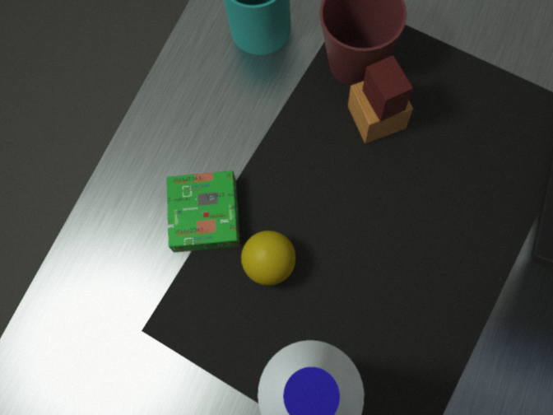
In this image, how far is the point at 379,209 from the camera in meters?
0.648

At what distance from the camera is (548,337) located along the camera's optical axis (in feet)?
1.962

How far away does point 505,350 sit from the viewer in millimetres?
596

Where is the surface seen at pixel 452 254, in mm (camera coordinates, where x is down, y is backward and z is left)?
(51, -629, -191)

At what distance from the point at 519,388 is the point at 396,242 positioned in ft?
0.629

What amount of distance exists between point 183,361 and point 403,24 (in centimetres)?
42.1

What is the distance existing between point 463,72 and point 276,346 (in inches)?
15.35

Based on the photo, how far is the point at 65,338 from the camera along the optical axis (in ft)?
2.051

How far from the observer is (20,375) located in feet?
2.021

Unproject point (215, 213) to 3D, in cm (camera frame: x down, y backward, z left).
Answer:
(0.7, -62.8, 6.6)

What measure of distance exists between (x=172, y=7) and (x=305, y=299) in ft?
3.865

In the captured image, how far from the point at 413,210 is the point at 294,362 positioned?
30.8 centimetres

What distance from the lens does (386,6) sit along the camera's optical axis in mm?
643

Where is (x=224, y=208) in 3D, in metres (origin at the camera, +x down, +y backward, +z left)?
(0.001, -0.629, 0.056)

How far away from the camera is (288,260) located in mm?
590

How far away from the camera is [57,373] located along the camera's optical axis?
0.614 metres

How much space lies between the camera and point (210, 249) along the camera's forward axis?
644mm
